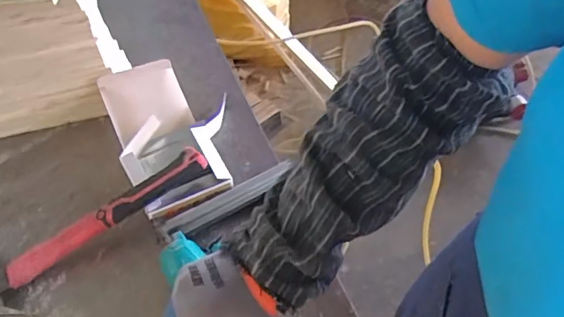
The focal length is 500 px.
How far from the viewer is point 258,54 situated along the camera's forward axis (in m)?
1.96

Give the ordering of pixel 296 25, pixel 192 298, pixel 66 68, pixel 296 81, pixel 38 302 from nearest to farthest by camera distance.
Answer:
pixel 192 298, pixel 38 302, pixel 66 68, pixel 296 81, pixel 296 25

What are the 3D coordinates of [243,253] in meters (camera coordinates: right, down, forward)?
(-0.033, 0.080, 0.425)

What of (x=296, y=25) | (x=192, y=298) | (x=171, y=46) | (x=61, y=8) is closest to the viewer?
(x=192, y=298)

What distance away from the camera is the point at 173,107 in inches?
31.89

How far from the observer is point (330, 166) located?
0.42m

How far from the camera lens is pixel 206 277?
1.367 feet

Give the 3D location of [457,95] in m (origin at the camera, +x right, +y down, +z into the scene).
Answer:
(0.138, -0.050, 0.397)

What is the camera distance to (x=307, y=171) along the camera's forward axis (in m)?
0.42

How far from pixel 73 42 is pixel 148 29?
9.47 inches

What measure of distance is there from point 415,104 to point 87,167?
54.7 centimetres

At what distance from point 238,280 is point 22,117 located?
0.58 meters

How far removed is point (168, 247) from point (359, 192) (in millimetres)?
290

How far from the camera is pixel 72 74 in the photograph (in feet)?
2.57

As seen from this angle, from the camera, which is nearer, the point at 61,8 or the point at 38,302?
the point at 38,302

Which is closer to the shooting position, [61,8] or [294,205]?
[294,205]

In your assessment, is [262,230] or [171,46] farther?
[171,46]

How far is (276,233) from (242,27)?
4.684 feet

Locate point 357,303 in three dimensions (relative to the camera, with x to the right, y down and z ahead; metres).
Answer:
(0.204, 0.392, 1.346)

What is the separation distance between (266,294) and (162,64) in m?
0.52

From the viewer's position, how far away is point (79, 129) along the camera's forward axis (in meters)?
0.82

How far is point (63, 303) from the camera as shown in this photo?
0.63 metres

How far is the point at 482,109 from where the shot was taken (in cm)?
40.7
